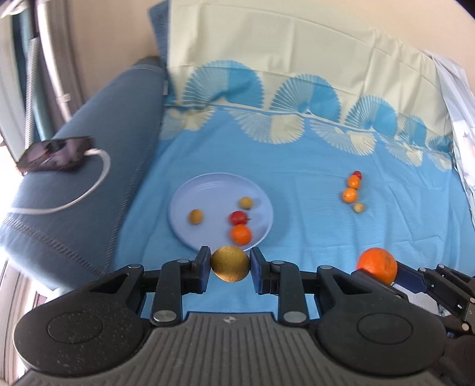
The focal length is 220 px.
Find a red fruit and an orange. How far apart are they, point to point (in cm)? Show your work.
Red fruit: pixel (238, 217), depth ≈ 40.1 cm
Orange: pixel (240, 234), depth ≈ 37.1 cm
Difference across the image ≈ 2.5 cm
Depth difference = 40.1 - 37.1 = 3.0 cm
Distance = √(difference across the image² + depth difference²) = √(2.5² + 3.0²) = 3.9 cm
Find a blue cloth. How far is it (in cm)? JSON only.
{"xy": [297, 214], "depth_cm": 45.1}
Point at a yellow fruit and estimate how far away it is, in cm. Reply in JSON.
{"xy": [230, 264], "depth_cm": 12.8}
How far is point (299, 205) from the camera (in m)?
0.467
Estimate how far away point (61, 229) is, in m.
0.220
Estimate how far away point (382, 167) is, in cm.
58.6
